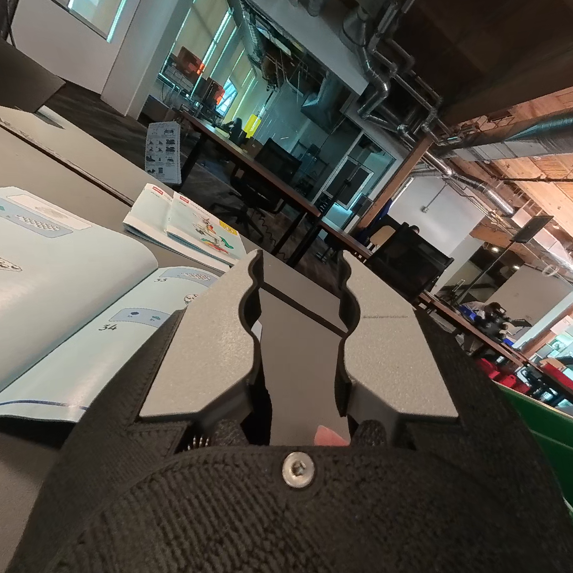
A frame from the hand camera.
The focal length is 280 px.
The depth at the open instruction booklet at x=60, y=268 is 0.190 meters.
The depth at the surface at x=71, y=244 is 0.216 meters.
The depth at the grey table at x=24, y=147 is 0.309 meters.
The depth at the surface at x=33, y=102 is 0.399 meters.
The depth at the surface at x=208, y=201 is 3.299 meters.
The depth at the surface at x=437, y=357 is 0.075 meters.
